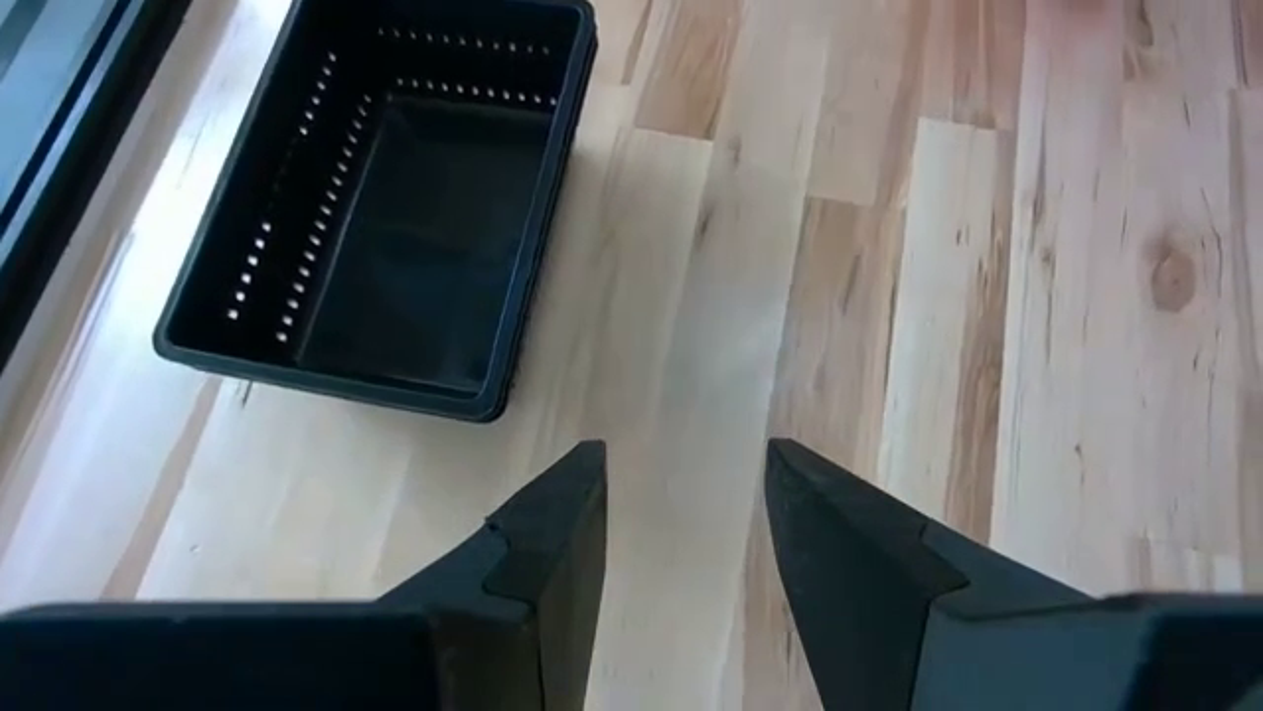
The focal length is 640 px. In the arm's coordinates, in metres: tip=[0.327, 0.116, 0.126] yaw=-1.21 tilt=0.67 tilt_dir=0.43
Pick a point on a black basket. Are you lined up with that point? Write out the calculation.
Black basket: pixel (385, 208)
Where the gripper would land, going straight down: (684, 530)
Offset right in the image ~ -0.127 m
Offset up in the image ~ 0.136 m
Image right, in the arm's axes = (cos(yaw), sin(yaw)) = (cos(-1.21), sin(-1.21)) = (0.353, -0.936)
Image up, in the arm's axes = (-sin(yaw), cos(yaw)) = (0.936, 0.353)
Move = offset right * image right + offset up * image up = -0.127 * (0.353, -0.936) + 0.136 * (0.936, 0.353) = (0.082, 0.167) m
Goal = tip + move = (0.327, 0.116) + (0.082, 0.167) = (0.409, 0.283) m
Length of the move = sqrt(0.082**2 + 0.167**2) = 0.186 m
Lined up (within 0.02 m)? 0.186 >= 0.02, so no
